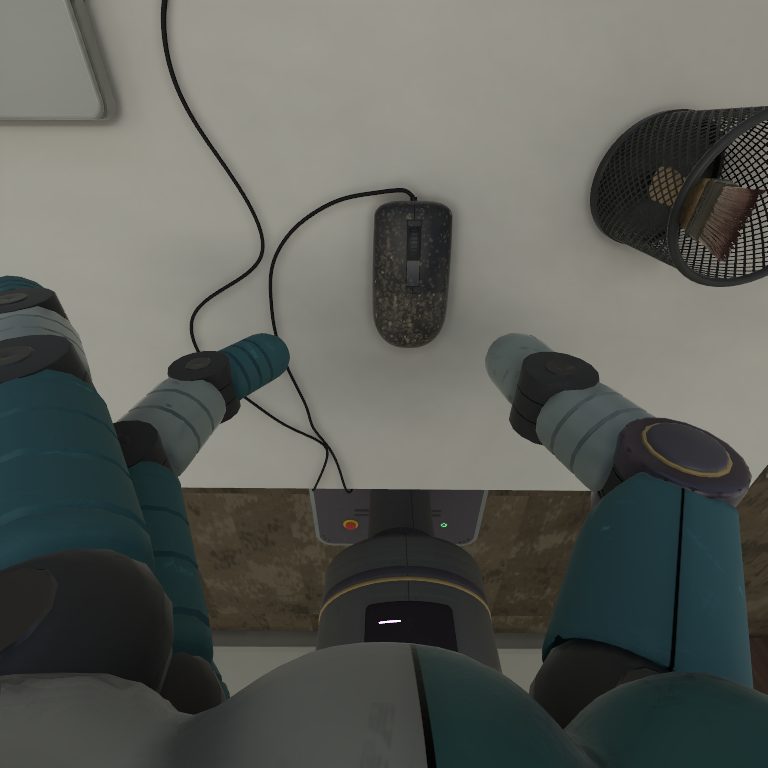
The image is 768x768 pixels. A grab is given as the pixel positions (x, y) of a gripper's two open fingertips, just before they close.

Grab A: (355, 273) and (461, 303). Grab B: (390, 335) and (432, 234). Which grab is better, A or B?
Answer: A

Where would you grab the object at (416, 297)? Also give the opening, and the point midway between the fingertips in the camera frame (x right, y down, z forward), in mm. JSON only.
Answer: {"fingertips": [[358, 276], [461, 276]], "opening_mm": 79, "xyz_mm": [20, -83, 291]}

